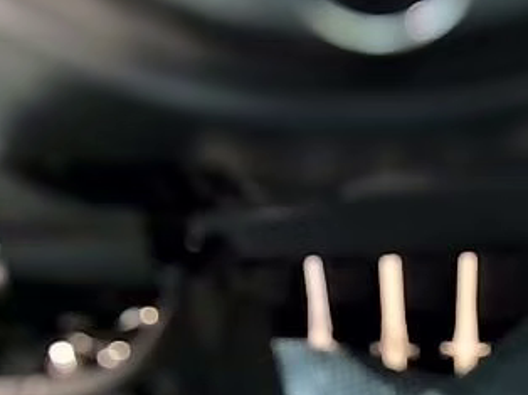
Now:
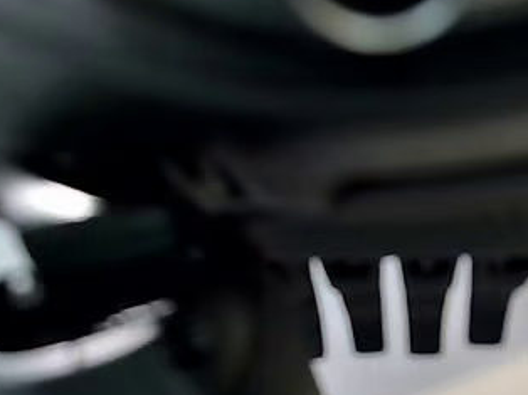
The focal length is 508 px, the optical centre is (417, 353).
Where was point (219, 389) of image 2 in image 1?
on the gripper
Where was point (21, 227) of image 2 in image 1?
on the gripper
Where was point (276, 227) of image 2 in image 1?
on the gripper
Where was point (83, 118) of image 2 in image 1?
on the gripper
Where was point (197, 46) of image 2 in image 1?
on the gripper
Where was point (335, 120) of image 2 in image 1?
on the gripper
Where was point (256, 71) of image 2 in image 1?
on the gripper
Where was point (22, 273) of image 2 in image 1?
on the gripper
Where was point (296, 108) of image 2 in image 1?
on the gripper
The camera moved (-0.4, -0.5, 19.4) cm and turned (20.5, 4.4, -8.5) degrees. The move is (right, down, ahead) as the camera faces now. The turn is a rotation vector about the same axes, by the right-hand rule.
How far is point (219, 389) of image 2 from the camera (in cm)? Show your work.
Match in image 1: it moves with the camera, so can't triangulate
Depth ≈ 6.2 cm
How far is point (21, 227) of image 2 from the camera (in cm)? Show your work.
Match in image 1: it moves with the camera, so can't triangulate
Depth ≈ 5.5 cm
